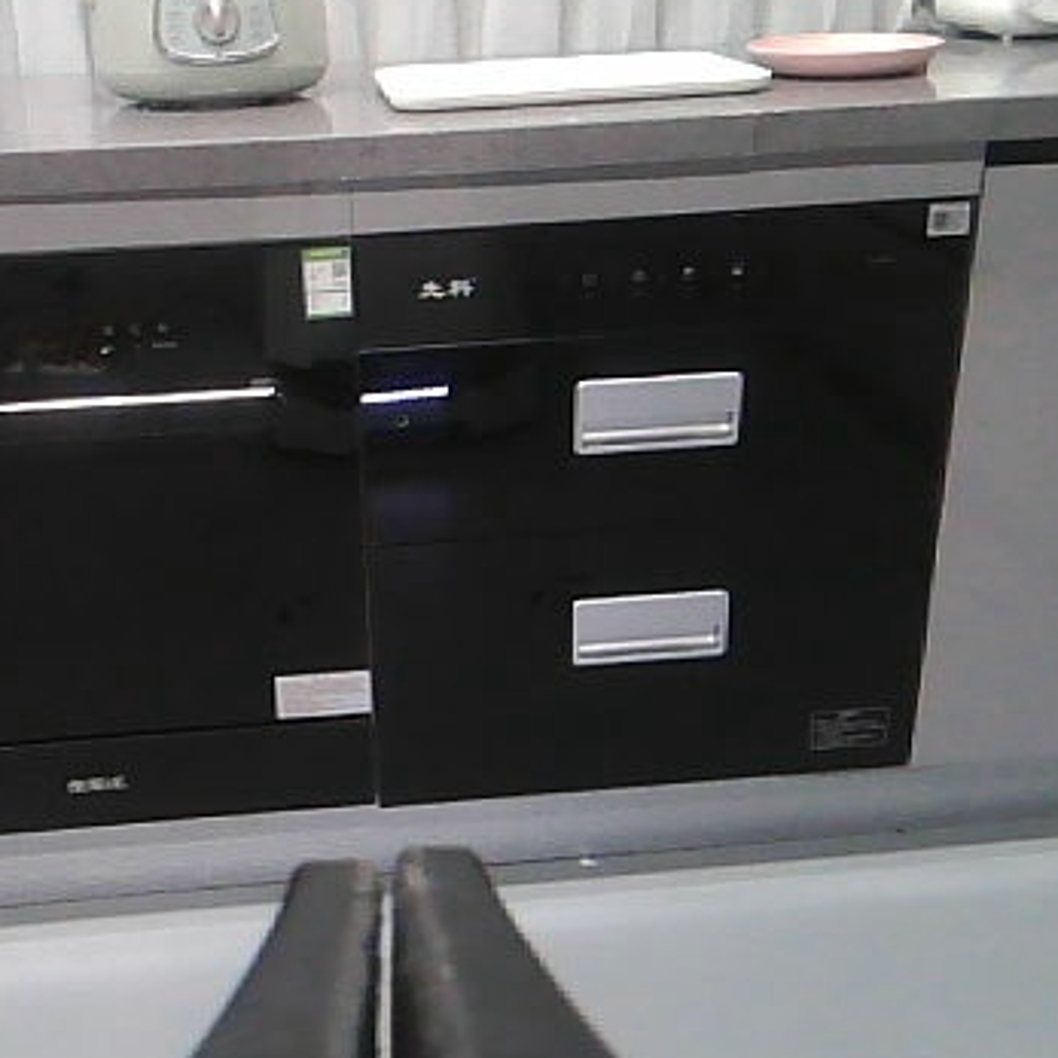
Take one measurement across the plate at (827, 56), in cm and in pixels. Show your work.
Physical span ≈ 17.4 cm
Endpoints: (751, 56), (931, 56)
Span in pixels = 931 − 751 = 180 px
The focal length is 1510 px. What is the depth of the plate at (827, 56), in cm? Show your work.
Distance from the camera = focal length × physical span / span in pixels = 1510 × 17.4 / 180 = 146.0 cm
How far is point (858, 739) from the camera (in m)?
1.655
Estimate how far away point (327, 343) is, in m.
1.415
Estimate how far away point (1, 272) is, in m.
1.360
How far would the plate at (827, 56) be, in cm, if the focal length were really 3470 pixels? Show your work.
Distance from the camera = focal length × physical span / span in pixels = 3470 × 17.4 / 180 = 335.4 cm
